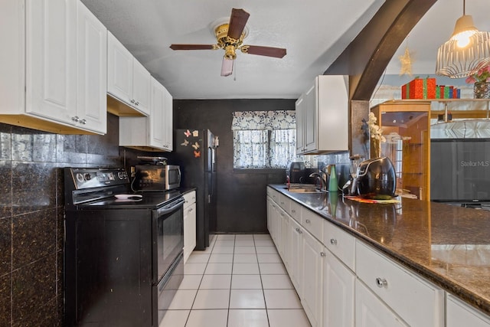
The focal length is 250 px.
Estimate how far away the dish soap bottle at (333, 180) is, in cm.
264.6
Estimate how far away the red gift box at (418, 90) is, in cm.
269.1
